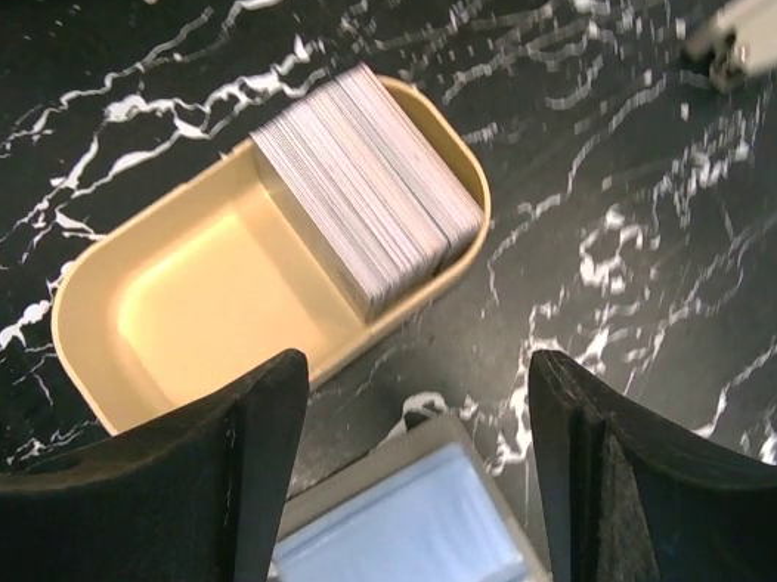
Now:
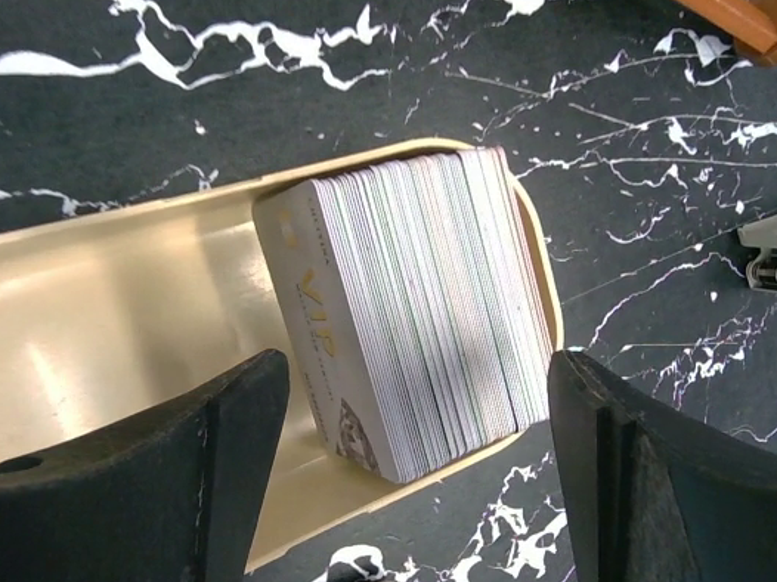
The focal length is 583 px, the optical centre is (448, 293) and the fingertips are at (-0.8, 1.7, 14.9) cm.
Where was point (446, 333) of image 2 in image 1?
[369, 193]
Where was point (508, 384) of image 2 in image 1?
[428, 209]
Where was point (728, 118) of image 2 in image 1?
out of view
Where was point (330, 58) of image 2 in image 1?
[285, 78]
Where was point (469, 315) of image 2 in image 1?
[380, 175]
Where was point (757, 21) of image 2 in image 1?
out of view
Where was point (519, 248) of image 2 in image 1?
[400, 118]
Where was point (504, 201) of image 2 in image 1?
[377, 92]
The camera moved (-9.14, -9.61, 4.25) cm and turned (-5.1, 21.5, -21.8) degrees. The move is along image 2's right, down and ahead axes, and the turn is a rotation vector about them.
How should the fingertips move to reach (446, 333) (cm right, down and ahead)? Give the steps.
In image 1: (369, 193)
Lens distortion: small
With the camera's turn undone = (369, 193) rotated by (5.1, -21.5, 21.8) degrees = (186, 53)
Shift in y = 53 − 333 = -280 px
Pixels from centre = 53 − 293 = -240 px
Depth = (focal length × move down − pixels from centre × move ahead) ÷ shift = (583 × (-9.61) − (-240) × 4.25) ÷ (-280) = (-5602.63 − (-1020)) ÷ (-280) = -4582.63 ÷ (-280) = 16.4 cm
Right of the camera = (x − centre x) × depth ÷ focal length = (446 − 448) × 16.4 ÷ 583 = -0.1 cm
Down from the camera = (y − centre y) × depth ÷ focal length = (333 − 293) × 16.4 ÷ 583 = 1.1 cm
From the fingertips = (right, down, depth) − fingertips = (-0.1, 1.1, 16.4) − (-0.8, 1.7, 14.9) = (0.7, -0.6, 1.5) cm
Between the fingers? maybe
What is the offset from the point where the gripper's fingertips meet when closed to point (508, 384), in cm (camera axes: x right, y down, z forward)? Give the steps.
In image 1: (428, 209)
Lens distortion: small
With the camera's turn undone = (428, 209) rotated by (5.1, -21.5, 21.8) degrees = (246, 102)
Shift in y = 102 − 384 = -282 px
Pixels from centre = 102 − 293 = -191 px
Depth = (focal length × move down − pixels from centre × move ahead) ÷ shift = (583 × (-9.61) − (-191) × 4.25) ÷ (-282) = (-5602.63 − (-811.75)) ÷ (-282) = -4790.88 ÷ (-282) = 17.0 cm
Right of the camera = (x − centre x) × depth ÷ focal length = (508 − 448) × 17.0 ÷ 583 = 1.7 cm
Down from the camera = (y − centre y) × depth ÷ focal length = (384 − 293) × 17.0 ÷ 583 = 2.7 cm
From the fingertips = (right, down, depth) − fingertips = (1.7, 2.7, 17.0) − (-0.8, 1.7, 14.9) = (2.5, 1.0, 2.1) cm
Between the fingers? no
